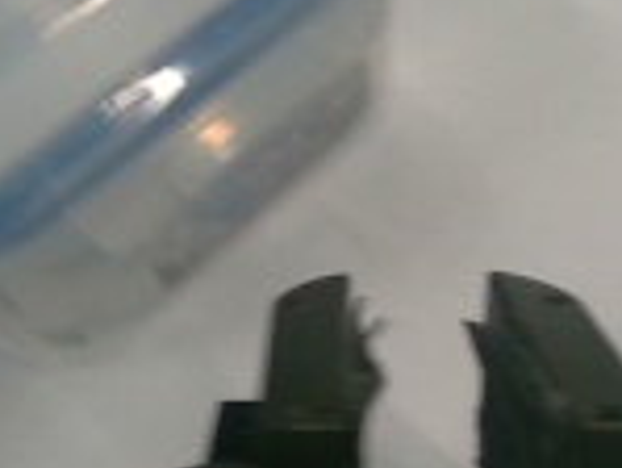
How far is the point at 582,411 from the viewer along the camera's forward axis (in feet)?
0.241

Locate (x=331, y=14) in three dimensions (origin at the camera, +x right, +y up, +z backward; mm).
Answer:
(3, 29, -121)

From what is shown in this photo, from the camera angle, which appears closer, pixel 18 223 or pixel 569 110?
pixel 18 223

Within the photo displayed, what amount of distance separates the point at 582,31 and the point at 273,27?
0.081 metres

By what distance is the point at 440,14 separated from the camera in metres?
0.177

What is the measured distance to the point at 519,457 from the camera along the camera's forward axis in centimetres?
8.3

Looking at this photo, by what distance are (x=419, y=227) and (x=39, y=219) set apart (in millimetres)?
70

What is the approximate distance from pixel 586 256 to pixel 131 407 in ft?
0.255

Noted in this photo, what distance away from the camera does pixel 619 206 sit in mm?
152

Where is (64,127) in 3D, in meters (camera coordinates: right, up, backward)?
(-0.028, 0.012, -0.107)

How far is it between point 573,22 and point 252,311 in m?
0.082

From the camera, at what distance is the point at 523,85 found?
0.547 ft

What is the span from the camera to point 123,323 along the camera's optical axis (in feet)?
0.497

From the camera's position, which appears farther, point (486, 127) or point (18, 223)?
point (486, 127)

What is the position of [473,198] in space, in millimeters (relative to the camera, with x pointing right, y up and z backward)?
(28, 6, -156)

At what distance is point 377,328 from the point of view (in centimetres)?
14.6

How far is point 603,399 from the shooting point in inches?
2.97

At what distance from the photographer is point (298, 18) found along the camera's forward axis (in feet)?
0.380

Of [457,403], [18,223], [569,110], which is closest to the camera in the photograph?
[18,223]

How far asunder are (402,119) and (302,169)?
21 mm

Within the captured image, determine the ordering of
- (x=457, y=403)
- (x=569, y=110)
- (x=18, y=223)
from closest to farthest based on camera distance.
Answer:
(x=18, y=223), (x=457, y=403), (x=569, y=110)
